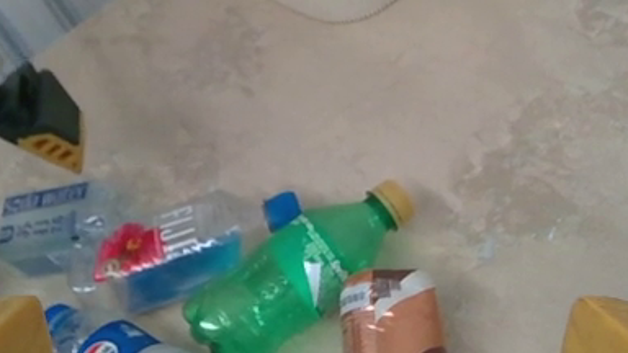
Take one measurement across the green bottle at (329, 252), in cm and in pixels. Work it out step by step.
Physical size: about 15.7 cm
Endpoints: (205, 346), (406, 195)
Size in the image = sqrt((406 - 205)^2 + (346 - 195)^2) = 251 px
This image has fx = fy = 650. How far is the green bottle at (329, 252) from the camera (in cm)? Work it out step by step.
Depth = focal length * physical size / size in the image = 650 * 15.7 / 251 = 40.7 cm
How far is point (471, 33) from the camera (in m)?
0.562
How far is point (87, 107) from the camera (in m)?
0.648
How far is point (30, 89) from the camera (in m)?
0.396
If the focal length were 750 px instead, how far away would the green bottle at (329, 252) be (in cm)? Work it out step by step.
Depth = focal length * physical size / size in the image = 750 * 15.7 / 251 = 46.9 cm
